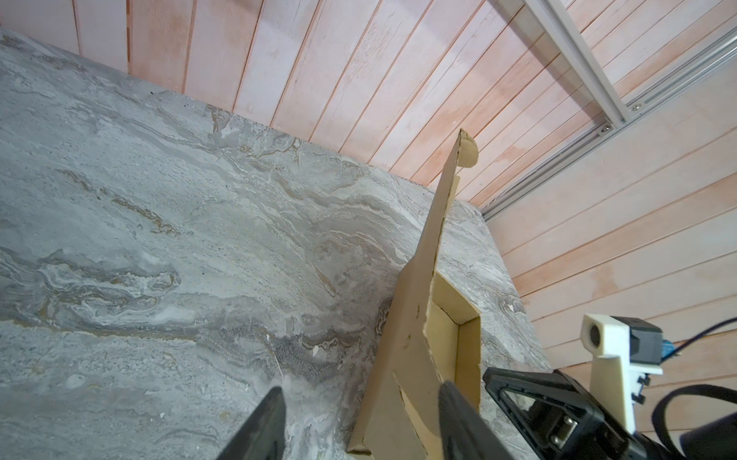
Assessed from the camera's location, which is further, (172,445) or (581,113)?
(581,113)

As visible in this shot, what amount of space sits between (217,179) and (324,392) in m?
0.301

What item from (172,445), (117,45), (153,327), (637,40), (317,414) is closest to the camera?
(172,445)

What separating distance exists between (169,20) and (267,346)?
41.1 cm

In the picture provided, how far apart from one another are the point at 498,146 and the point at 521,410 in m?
0.587

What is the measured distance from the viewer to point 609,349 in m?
0.242

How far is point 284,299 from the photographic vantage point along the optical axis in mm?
351

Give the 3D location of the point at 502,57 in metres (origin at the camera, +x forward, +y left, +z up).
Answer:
(0.522, -0.243, 0.294)

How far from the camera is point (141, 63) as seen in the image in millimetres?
388

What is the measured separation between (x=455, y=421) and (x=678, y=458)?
331 mm

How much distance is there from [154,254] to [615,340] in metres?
0.456

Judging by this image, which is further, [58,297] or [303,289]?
[303,289]

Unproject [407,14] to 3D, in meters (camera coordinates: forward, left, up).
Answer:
(0.430, -0.059, 0.304)

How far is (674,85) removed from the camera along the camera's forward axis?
0.620 m

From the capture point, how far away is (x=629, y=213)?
0.655 meters

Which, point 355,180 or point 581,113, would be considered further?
point 581,113

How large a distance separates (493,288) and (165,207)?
678 mm

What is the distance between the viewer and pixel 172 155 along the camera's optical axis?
0.363 m

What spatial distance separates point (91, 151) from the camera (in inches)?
12.08

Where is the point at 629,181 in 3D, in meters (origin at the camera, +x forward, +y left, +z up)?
(0.664, -0.611, 0.104)

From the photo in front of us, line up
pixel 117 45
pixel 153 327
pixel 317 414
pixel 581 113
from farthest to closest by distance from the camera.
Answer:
pixel 581 113, pixel 117 45, pixel 317 414, pixel 153 327

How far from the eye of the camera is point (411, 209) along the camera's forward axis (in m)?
0.641

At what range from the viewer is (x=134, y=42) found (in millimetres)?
369
